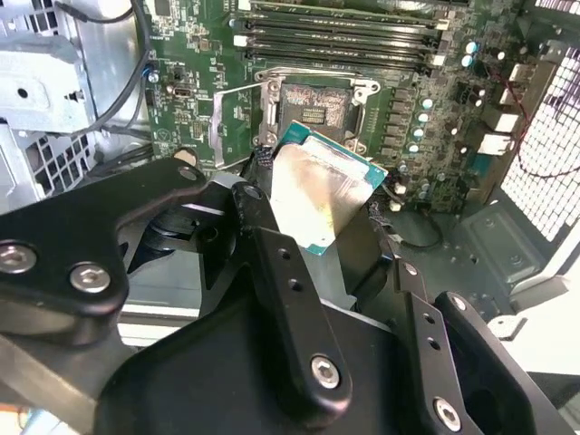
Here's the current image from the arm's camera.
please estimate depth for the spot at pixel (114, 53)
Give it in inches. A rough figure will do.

The camera is 12 inches from the spot at pixel (114, 53).

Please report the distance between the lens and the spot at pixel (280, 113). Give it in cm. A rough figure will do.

The spot at pixel (280, 113) sits about 30 centimeters away.

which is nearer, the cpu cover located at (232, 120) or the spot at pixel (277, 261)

I'd say the spot at pixel (277, 261).

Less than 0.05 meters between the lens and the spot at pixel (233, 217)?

no

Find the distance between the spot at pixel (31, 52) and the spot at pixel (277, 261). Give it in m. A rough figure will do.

About 0.22 meters.

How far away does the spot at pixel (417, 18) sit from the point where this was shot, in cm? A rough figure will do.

It's 26 centimeters away.

